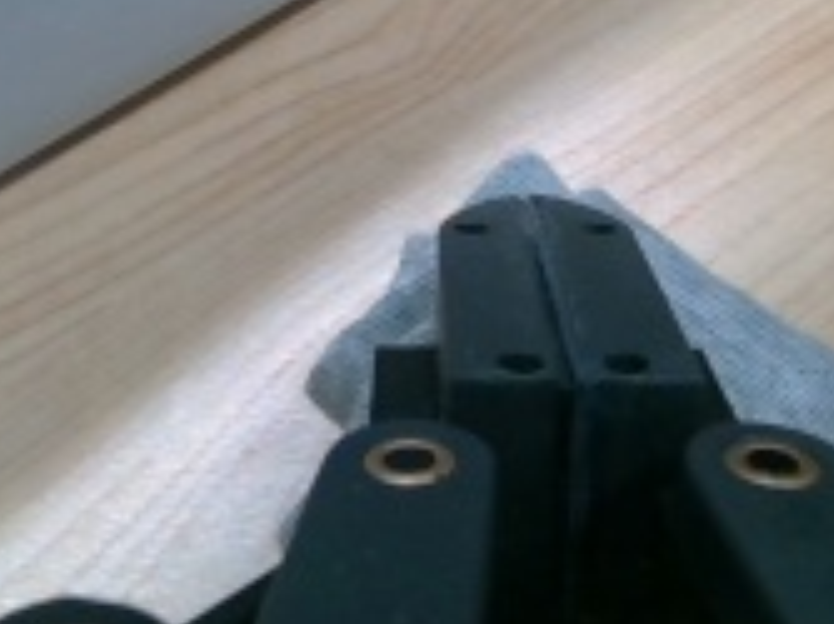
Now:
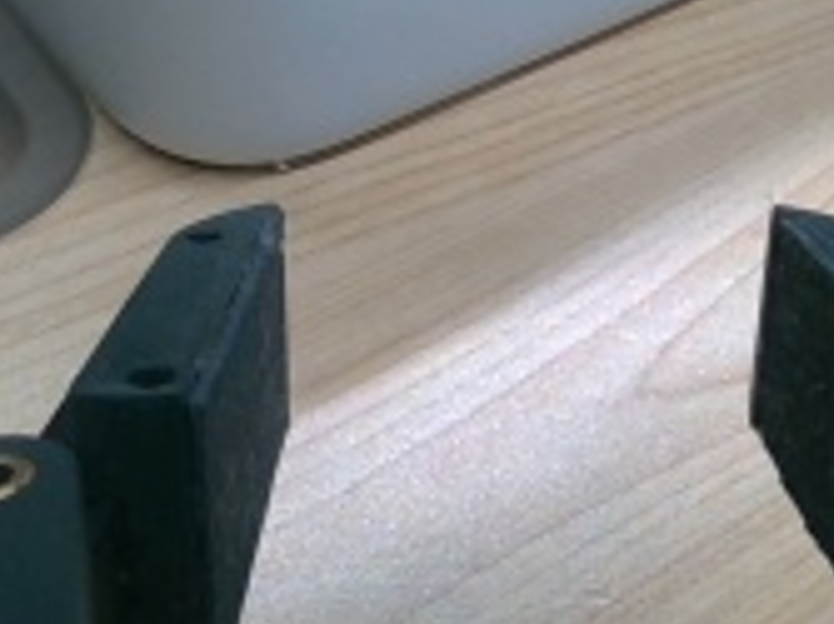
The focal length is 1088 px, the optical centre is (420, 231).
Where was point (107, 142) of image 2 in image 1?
out of view
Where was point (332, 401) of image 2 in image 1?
out of view
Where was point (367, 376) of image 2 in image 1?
out of view
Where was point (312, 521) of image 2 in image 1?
out of view
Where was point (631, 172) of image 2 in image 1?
out of view
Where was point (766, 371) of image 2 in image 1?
on the gripper
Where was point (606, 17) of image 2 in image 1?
out of view
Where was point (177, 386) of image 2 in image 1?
on the gripper
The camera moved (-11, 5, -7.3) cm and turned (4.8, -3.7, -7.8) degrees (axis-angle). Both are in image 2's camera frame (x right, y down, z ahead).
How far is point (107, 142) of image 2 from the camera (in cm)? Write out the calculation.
Match in image 1: out of view, so can't triangulate
Estimated depth: about 18.9 cm
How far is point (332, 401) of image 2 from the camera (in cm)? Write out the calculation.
Match in image 1: out of view, so can't triangulate
Estimated depth: about 15.7 cm
